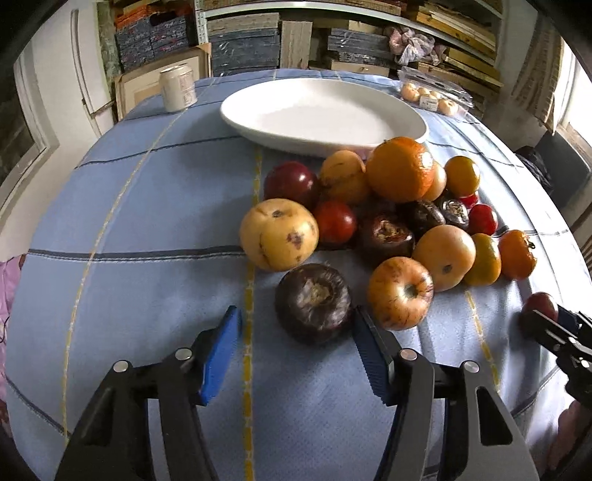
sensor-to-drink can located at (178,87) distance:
10.9 inches
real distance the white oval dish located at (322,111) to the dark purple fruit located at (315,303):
11.2 inches
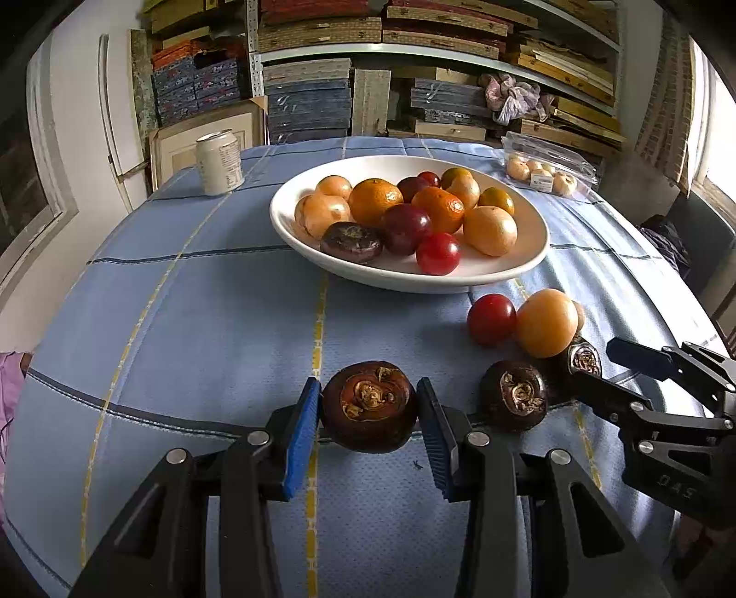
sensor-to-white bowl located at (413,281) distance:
6.2 inches
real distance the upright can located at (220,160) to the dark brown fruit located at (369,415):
14.6 inches
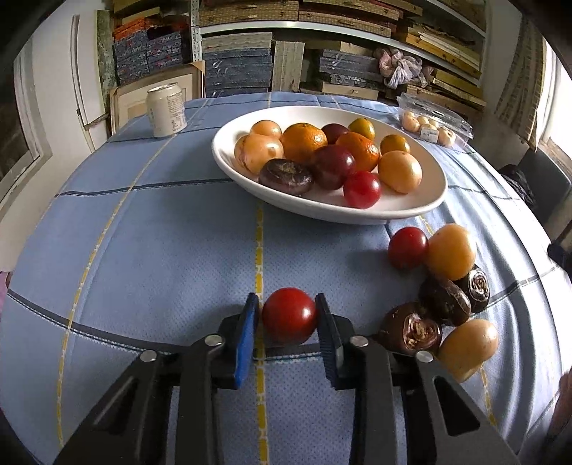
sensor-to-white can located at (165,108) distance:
10.2 inches
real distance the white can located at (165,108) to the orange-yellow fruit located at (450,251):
15.7 inches
